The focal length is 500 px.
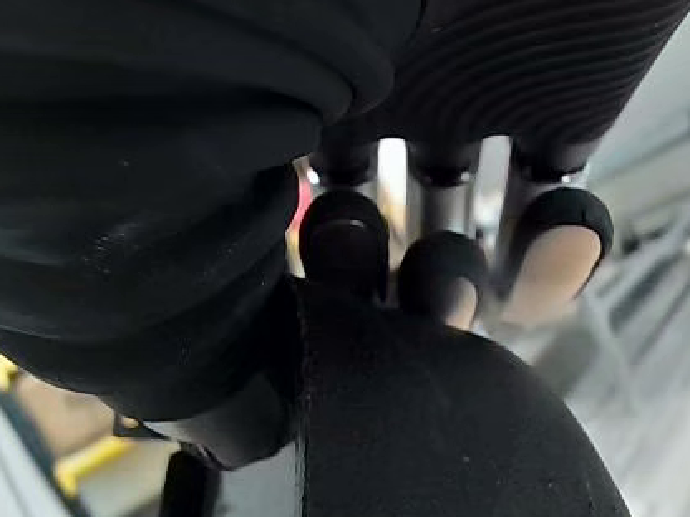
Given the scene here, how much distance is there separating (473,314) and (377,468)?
64mm

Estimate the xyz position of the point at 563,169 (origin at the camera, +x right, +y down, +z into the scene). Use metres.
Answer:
(0.046, -0.018, 0.107)

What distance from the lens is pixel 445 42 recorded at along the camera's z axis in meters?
0.07

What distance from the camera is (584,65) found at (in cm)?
8.2

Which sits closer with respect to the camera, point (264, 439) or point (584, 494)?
point (584, 494)

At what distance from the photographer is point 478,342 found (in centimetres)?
8.1

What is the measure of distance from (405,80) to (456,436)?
5.5cm

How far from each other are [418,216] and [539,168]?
1.14 inches

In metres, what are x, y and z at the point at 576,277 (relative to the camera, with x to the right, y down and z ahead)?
(0.052, 0.005, 0.112)

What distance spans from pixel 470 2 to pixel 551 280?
0.07 meters

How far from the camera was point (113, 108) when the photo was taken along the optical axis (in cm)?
5.1

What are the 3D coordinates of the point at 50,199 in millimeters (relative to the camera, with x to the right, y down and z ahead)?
(-28, -5, 50)

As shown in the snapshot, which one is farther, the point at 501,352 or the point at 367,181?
the point at 367,181

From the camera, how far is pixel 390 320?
81 millimetres

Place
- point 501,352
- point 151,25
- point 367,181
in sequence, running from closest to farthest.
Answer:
point 151,25, point 501,352, point 367,181

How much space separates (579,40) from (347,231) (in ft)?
0.17

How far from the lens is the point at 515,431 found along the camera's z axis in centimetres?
6.7

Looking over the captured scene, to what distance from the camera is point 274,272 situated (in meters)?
0.08

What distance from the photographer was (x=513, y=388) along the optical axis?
73 mm

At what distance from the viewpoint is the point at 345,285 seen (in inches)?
4.34

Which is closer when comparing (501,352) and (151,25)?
(151,25)

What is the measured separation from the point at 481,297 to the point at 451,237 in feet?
0.05

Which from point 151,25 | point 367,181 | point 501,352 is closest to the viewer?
point 151,25
